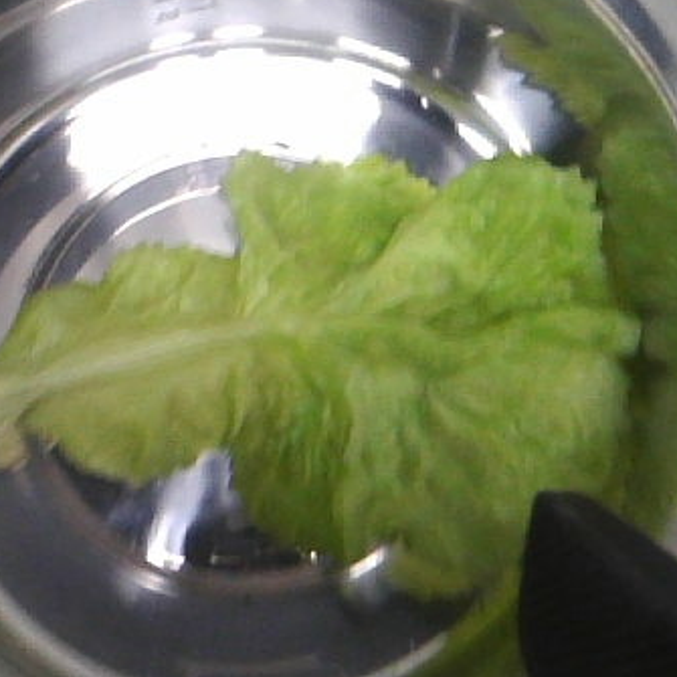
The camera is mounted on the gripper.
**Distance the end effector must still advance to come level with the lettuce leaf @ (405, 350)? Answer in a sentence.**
Looking down the gripper's axis, the fingertips are behind the lettuce leaf @ (405, 350) by 0.124m.

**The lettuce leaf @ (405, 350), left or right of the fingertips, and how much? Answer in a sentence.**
The lateral shift required before the jaws line up with the lettuce leaf @ (405, 350) is 0.046m to the right.

